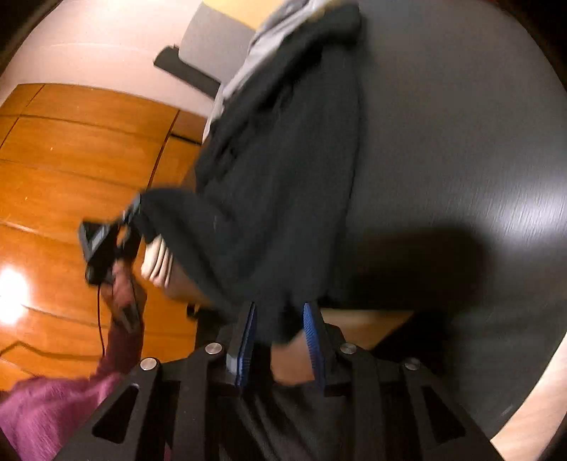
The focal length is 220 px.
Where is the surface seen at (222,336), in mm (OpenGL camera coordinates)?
(-27, -42, -94)

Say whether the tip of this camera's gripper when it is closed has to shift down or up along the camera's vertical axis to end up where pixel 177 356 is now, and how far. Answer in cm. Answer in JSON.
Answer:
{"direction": "down", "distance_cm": 58.4}

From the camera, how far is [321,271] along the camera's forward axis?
0.170 metres

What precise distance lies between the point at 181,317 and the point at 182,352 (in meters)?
0.213

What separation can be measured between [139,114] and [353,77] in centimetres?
155.1

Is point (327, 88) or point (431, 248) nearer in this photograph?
point (431, 248)

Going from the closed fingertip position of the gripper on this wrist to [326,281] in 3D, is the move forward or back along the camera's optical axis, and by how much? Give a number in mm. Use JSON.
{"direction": "forward", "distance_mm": 39}

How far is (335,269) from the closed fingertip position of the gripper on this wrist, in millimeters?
59

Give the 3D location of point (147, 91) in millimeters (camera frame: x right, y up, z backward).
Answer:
(-950, 1118, -1058)

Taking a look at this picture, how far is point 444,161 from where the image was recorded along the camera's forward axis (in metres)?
0.099

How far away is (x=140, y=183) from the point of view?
3.399ft

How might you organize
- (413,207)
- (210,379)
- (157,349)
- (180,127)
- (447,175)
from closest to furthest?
(210,379), (447,175), (413,207), (157,349), (180,127)

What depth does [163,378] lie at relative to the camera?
6.2cm

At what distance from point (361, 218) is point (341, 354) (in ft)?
0.344

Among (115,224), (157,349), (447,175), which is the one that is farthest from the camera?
(157,349)

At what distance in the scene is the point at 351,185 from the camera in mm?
165

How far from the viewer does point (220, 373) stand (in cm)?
7.0

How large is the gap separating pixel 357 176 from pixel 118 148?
4.625ft

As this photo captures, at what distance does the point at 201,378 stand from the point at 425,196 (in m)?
0.148

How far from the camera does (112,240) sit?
0.279 meters

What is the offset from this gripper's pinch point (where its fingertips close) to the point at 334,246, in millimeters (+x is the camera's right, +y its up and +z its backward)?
(42, 37, -39)

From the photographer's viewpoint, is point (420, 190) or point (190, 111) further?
point (190, 111)

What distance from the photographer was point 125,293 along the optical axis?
293mm

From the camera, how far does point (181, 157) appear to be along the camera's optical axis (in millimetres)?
1226

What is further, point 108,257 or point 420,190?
point 108,257

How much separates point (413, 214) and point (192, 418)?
148 mm

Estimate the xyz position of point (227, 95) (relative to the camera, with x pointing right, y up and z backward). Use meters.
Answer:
(-0.252, 0.728, -0.845)
